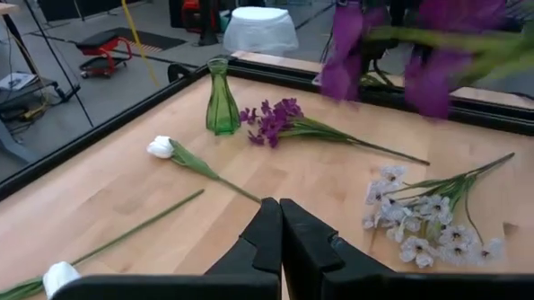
Scanning the gripper left-to-right across the camera view, does it line up with the green vase before or after crossing where it is now?
(A) after (B) before
(B) before
Suppose the gripper grabbed at its current spot and missed the green vase; from the camera's view, was the miss to the left or right of the green vase?
(A) right (B) left
(A) right
